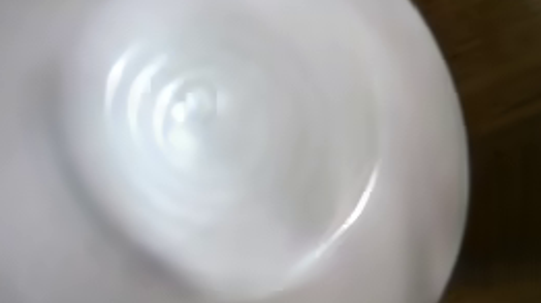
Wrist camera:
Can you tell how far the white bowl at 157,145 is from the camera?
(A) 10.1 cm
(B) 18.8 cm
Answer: B
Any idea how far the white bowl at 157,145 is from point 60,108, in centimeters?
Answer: 2.6 cm
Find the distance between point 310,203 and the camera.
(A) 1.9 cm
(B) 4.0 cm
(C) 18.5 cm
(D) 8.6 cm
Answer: C
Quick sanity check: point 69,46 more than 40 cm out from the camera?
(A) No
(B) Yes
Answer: A
